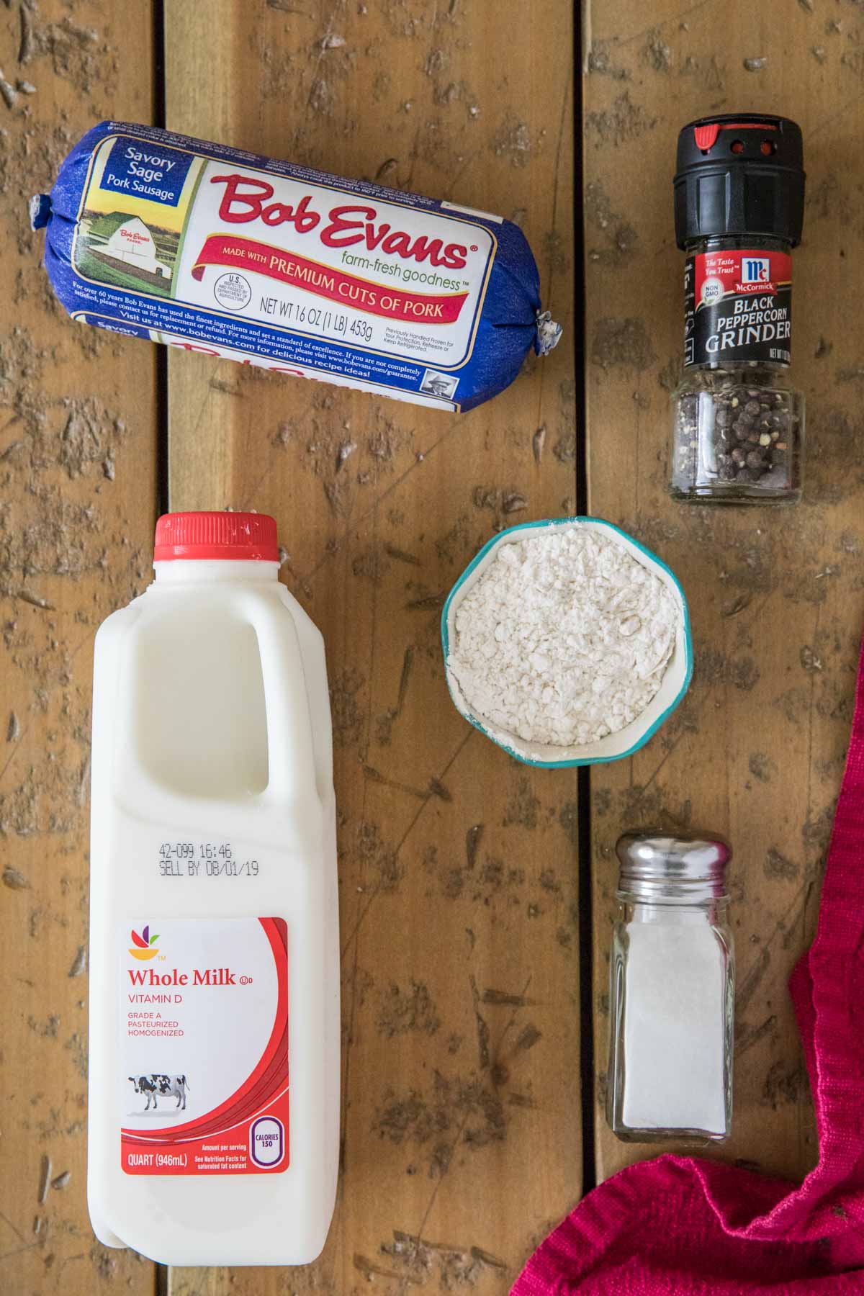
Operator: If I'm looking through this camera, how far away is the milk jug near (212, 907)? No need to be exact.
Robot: Somewhere near 48 centimeters.
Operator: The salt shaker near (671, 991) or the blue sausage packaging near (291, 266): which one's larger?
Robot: In real life, the blue sausage packaging.
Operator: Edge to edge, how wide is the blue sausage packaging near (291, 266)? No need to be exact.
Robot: Around 7 centimeters across.
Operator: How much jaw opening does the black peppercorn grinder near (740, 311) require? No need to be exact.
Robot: I'd say 4 centimeters.
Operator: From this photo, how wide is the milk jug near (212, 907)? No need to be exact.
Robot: 8 centimeters
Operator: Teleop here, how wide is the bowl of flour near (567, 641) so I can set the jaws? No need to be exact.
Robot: The bowl of flour near (567, 641): about 8 centimeters.
